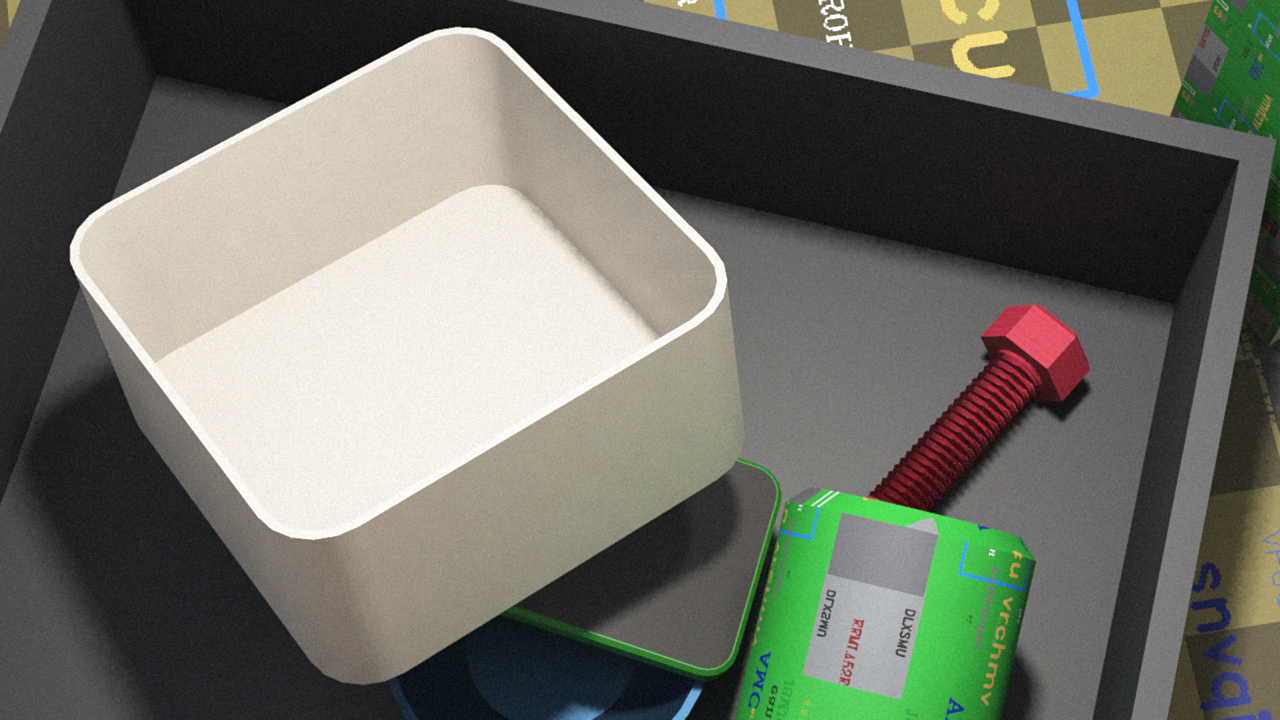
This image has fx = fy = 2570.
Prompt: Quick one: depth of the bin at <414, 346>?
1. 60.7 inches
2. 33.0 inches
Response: 2

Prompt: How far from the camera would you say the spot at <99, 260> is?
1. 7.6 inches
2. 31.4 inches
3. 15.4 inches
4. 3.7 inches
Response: 2

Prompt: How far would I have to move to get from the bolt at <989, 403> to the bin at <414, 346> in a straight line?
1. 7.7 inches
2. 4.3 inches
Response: 1

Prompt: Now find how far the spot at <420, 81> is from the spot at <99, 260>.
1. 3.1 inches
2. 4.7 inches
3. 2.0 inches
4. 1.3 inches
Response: 2

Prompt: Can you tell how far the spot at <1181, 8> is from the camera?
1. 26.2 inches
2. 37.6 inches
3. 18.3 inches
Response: 2

